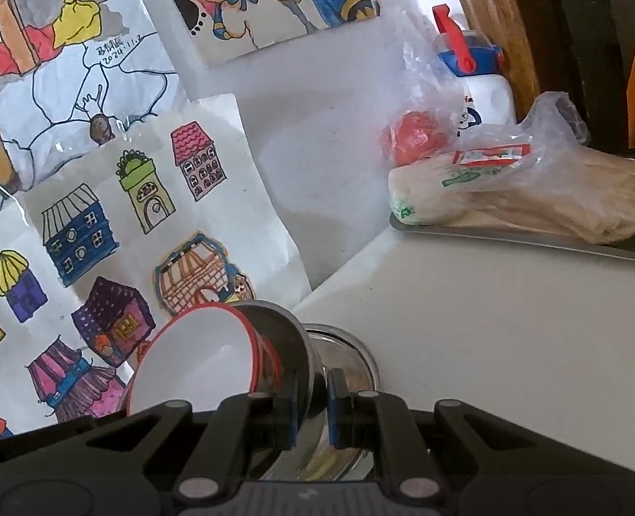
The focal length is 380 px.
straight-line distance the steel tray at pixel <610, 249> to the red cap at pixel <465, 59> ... 256mm
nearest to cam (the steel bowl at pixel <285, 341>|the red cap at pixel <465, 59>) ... the steel bowl
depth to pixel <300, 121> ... 360mm
